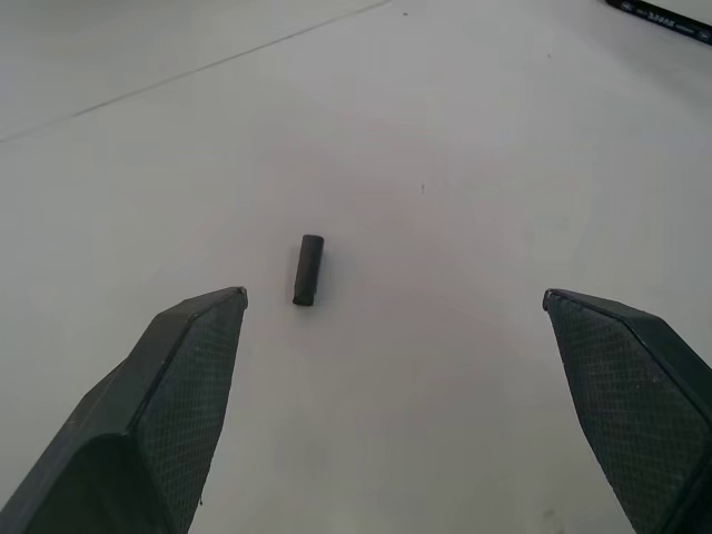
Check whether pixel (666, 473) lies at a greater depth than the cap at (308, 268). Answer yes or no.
no
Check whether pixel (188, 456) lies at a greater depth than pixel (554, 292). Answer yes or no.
no
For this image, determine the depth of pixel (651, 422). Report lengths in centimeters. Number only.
6.7
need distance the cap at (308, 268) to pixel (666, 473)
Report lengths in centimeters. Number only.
14.7
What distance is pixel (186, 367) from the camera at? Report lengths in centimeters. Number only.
6.9
